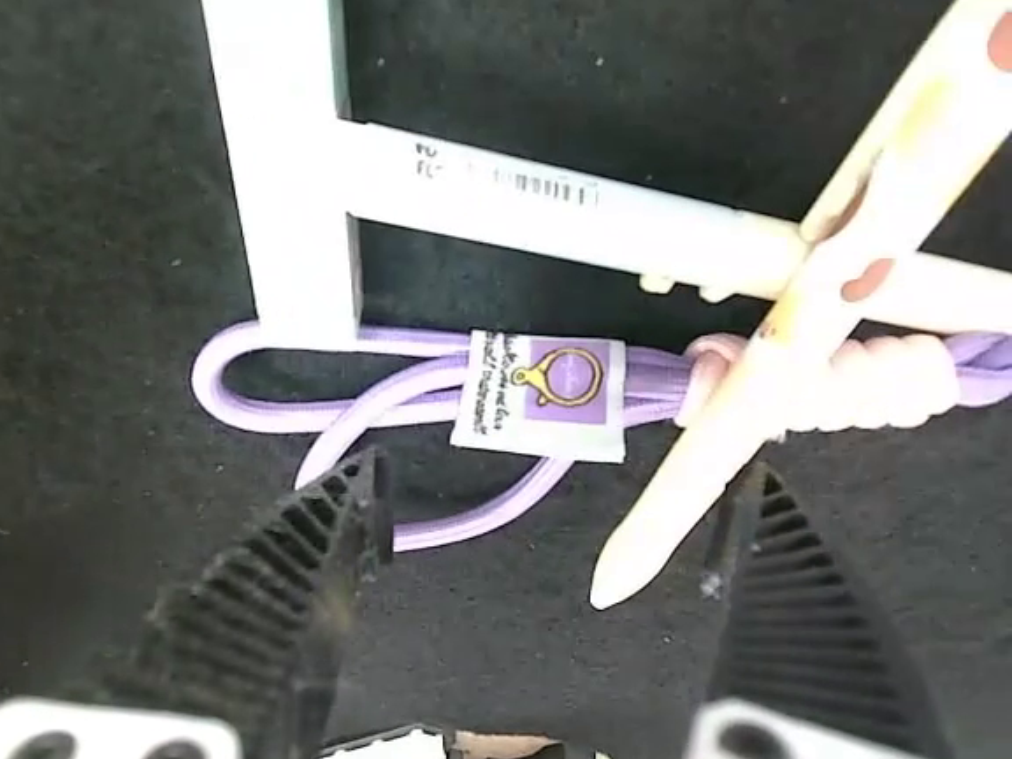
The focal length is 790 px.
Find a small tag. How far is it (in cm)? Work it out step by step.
Position in the image: (542, 396)
Edge pixels: (462, 391), (623, 402)
Apparent span = √((623 - 462)² + (402 - 391)²) = 161 px
Physical span ≈ 3.0 cm
Distance = focal length · physical span / apparent span = 790 · 3.0 / 161 = 14.7 cm
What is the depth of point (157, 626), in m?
0.089
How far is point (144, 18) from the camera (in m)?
0.122
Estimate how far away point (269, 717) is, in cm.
8.1
